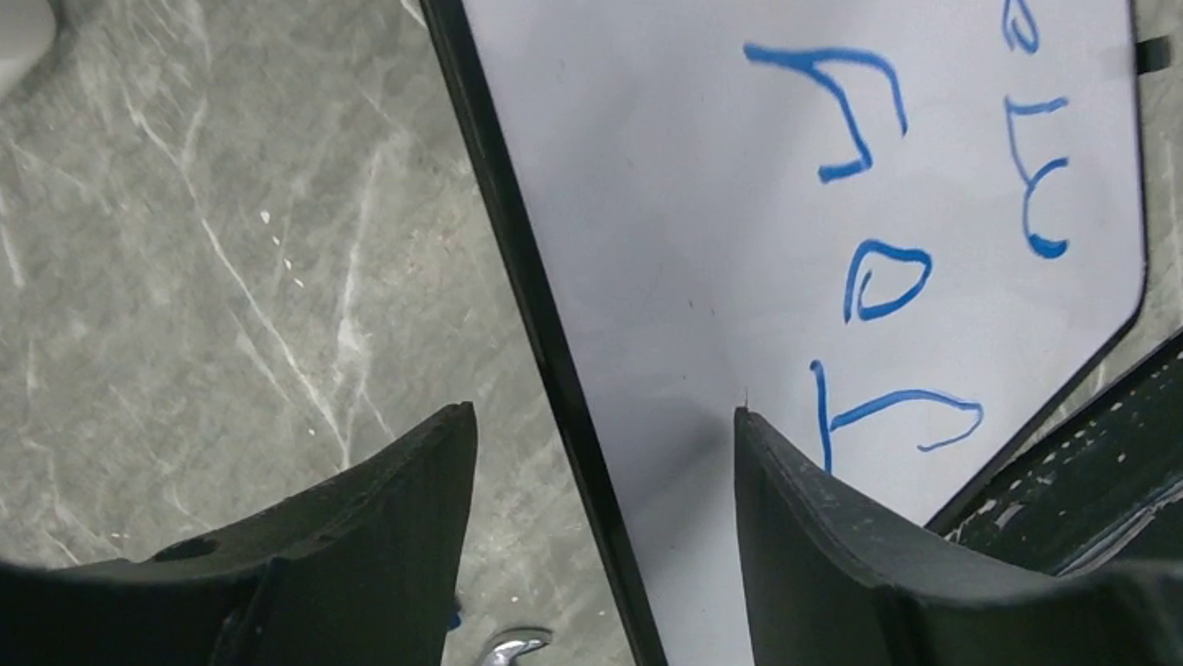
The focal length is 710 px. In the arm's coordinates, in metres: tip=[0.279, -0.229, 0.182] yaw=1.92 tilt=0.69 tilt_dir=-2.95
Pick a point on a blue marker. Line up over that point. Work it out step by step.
Blue marker: at (792, 60)
Going straight down, the gripper lands at: (605, 423)
Offset right in the picture: about 0.045 m
Offset up in the picture: about 0.078 m
Picture right, in the arm's axes = (cos(yaw), sin(yaw)) = (cos(1.92), sin(1.92)) = (-0.342, 0.940)
Picture up, in the arm's axes = (-sin(yaw), cos(yaw)) = (-0.940, -0.342)
Move = offset right * picture right + offset up * picture up = 0.045 * (-0.342, 0.940) + 0.078 * (-0.940, -0.342) = (-0.089, 0.016) m
Target = tip + move = (0.279, -0.229) + (-0.089, 0.016) = (0.190, -0.213) m
Length of the move = sqrt((-0.089)^2 + 0.016^2) = 0.090 m
Lined up to begin with (within 0.02 m)? 0.090 >= 0.02, so no
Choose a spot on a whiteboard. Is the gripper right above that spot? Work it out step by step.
Whiteboard: at (817, 120)
Going straight down, the gripper lands at: (605, 423)
Offset right in the picture: about 0.053 m
Offset up in the picture: about 0.065 m
Picture right, in the arm's axes = (cos(yaw), sin(yaw)) = (cos(1.92), sin(1.92)) = (-0.342, 0.940)
Picture up, in the arm's axes = (-sin(yaw), cos(yaw)) = (-0.940, -0.342)
Move = offset right * picture right + offset up * picture up = 0.053 * (-0.342, 0.940) + 0.065 * (-0.940, -0.342) = (-0.079, 0.028) m
Target = tip + move = (0.279, -0.229) + (-0.079, 0.028) = (0.200, -0.201) m
Length of the move = sqrt((-0.079)^2 + 0.028^2) = 0.084 m
Lined up (within 0.02 m)? 0.084 >= 0.02, so no
